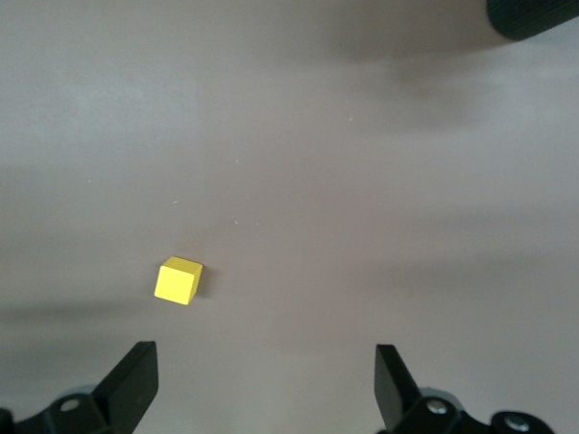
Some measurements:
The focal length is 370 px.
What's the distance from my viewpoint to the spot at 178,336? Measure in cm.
Roughly 60.2 cm.
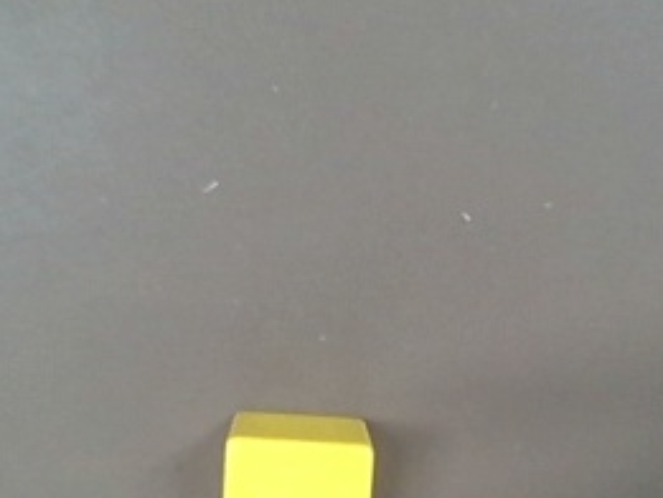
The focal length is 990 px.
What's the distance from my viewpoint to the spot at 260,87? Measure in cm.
Roughly 36.7 cm.
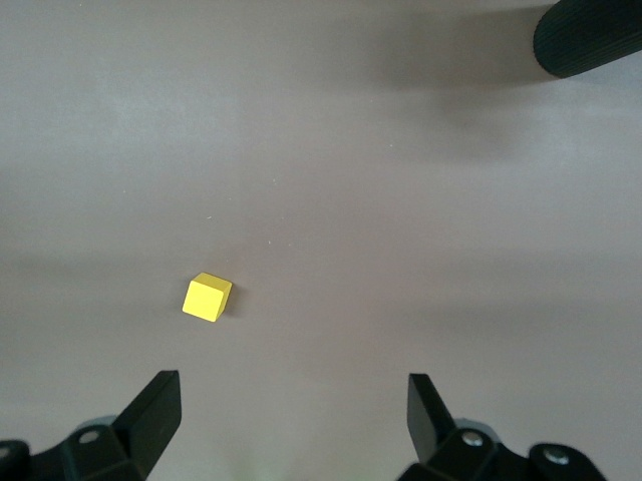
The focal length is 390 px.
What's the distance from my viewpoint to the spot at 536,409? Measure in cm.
Roughly 62.0 cm.
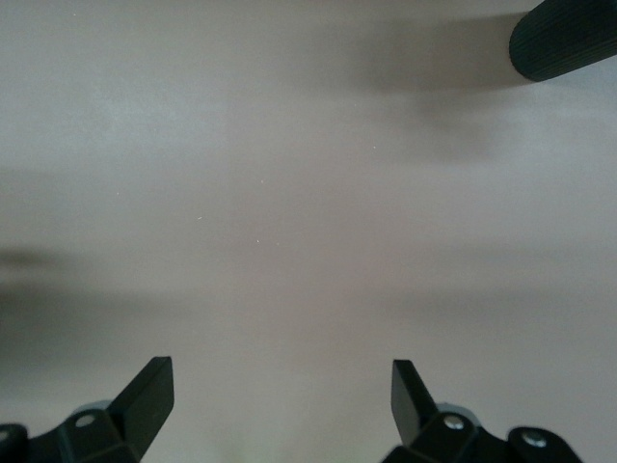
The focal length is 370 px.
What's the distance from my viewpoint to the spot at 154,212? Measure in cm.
Roughly 57.3 cm.
